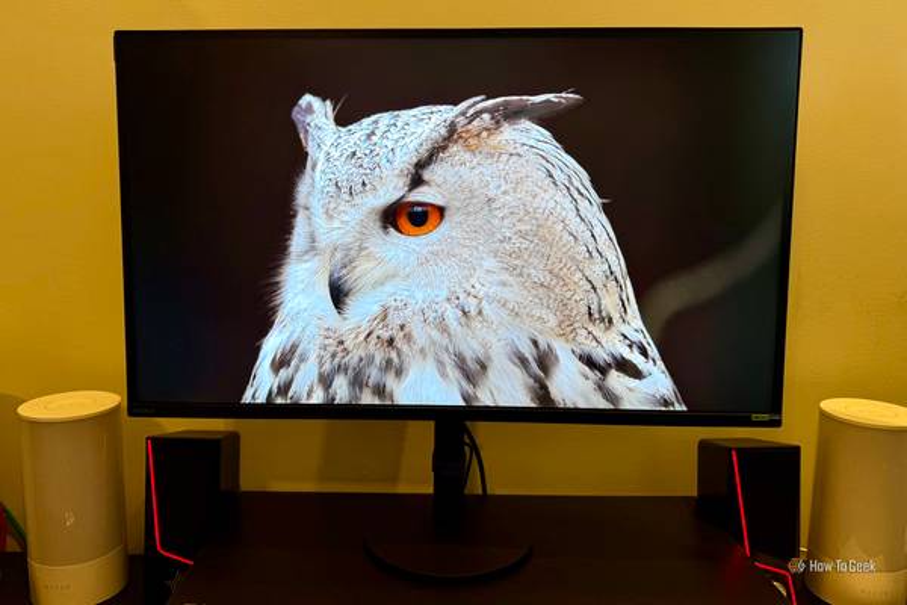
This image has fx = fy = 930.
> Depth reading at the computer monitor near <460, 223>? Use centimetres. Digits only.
84
